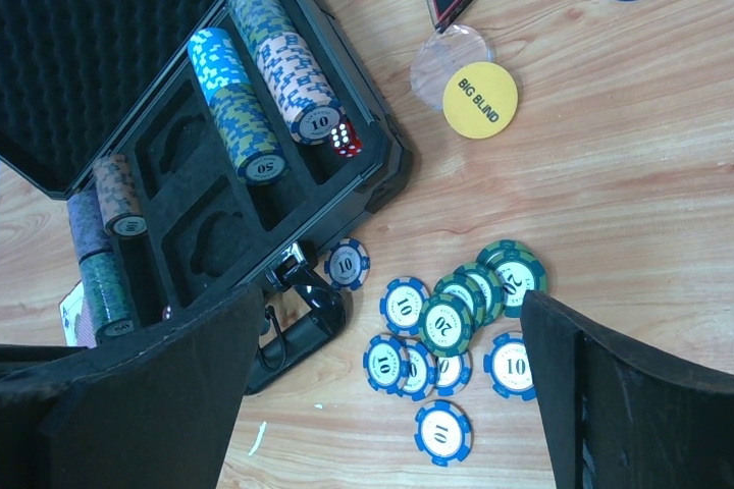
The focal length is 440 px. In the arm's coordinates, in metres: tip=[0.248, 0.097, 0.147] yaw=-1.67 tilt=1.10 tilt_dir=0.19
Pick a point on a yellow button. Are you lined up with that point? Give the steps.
Yellow button: at (479, 101)
Where the gripper would land if it went straight down: (501, 300)
Gap right in the image ≈ -0.009 m
Gap up in the image ≈ 0.125 m
Image right, in the arm's axes = (cos(yaw), sin(yaw)) = (cos(-1.67), sin(-1.67)) = (-0.099, -0.995)
Image up, in the arm's axes = (-sin(yaw), cos(yaw)) = (0.995, -0.099)
Move = gap right × image right + gap up × image up = -0.009 × (-0.099, -0.995) + 0.125 × (0.995, -0.099) = (0.125, -0.003) m
Target = tip + move = (0.248, 0.097) + (0.125, -0.003) = (0.373, 0.094) m
Length of the move = √(0.125² + (-0.003)²) = 0.125 m
Lined up (within 0.02 m)? 0.125 ≥ 0.02, so no
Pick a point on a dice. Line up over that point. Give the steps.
Dice: at (344, 138)
Where the gripper would land if it went straight down: (501, 300)
Gap right in the image ≈ -0.088 m
Gap up in the image ≈ 0.104 m
Image right, in the arm's axes = (cos(yaw), sin(yaw)) = (cos(-1.67), sin(-1.67)) = (-0.099, -0.995)
Image up, in the arm's axes = (-sin(yaw), cos(yaw)) = (0.995, -0.099)
Move = gap right × image right + gap up × image up = -0.088 × (-0.099, -0.995) + 0.104 × (0.995, -0.099) = (0.112, 0.077) m
Target = tip + move = (0.248, 0.097) + (0.112, 0.077) = (0.360, 0.174) m
Length of the move = √(0.112² + 0.077²) = 0.136 m
Already lined up (within 0.02 m)? 0.136 ≥ 0.02, so no
